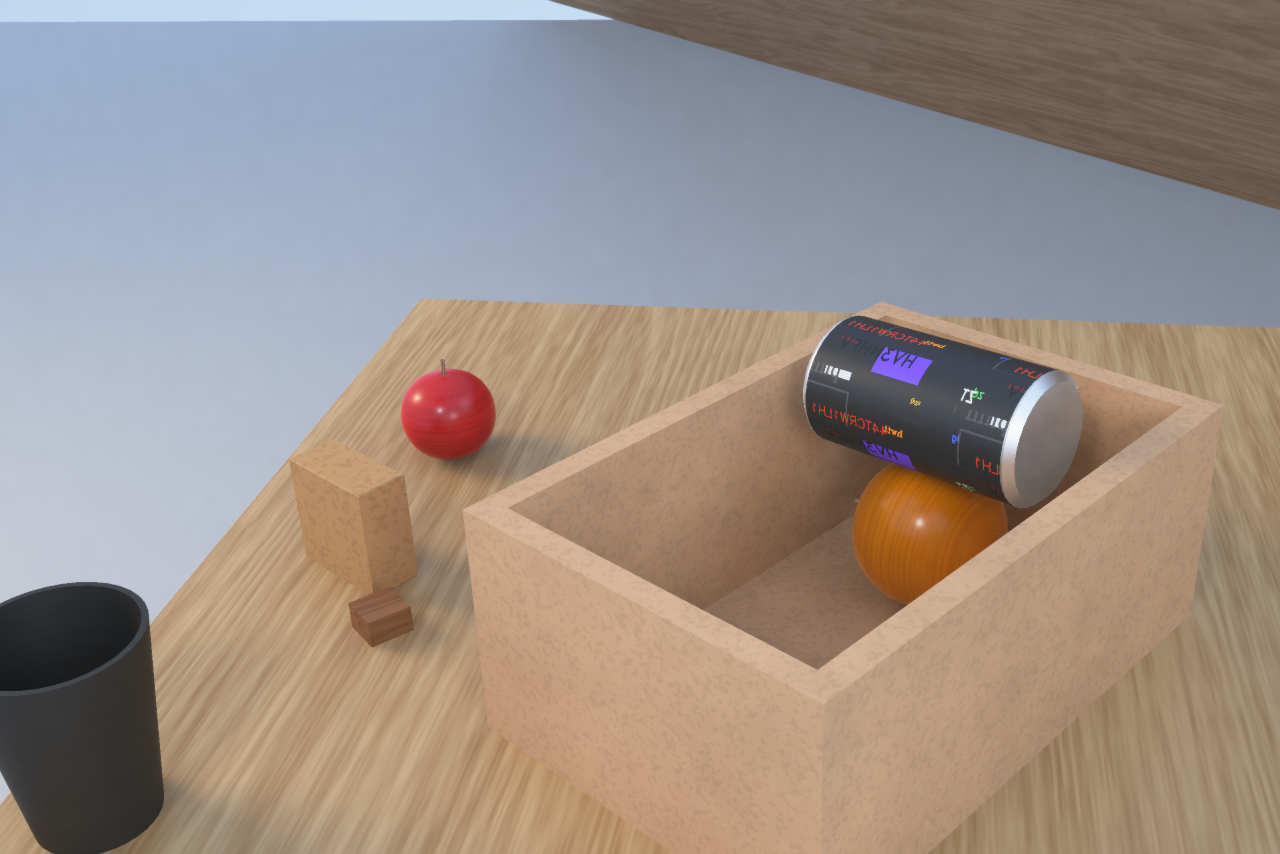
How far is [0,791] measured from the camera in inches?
64.11

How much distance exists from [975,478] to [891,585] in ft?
0.283

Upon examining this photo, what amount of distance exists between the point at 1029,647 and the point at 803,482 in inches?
7.99

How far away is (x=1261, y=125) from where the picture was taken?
121.12 inches

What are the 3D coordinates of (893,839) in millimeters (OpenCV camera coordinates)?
(100, 163, 573)

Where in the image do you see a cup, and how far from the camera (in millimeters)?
(83, 724), 583 millimeters

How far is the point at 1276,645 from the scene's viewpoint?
714 mm

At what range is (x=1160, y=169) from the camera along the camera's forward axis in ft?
10.916

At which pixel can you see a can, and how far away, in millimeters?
[944, 409], 664 millimeters

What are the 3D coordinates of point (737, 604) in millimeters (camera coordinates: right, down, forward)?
(51, 93, 760)

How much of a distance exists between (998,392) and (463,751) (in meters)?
0.295

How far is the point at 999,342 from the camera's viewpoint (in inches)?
29.82

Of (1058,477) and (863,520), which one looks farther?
(863,520)

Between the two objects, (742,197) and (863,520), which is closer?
(863,520)

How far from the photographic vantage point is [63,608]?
2.089 feet

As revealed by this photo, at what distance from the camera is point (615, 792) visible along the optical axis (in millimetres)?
623

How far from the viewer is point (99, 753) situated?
0.595 metres

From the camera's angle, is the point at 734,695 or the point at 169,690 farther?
the point at 169,690

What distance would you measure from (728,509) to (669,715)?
7.53 inches
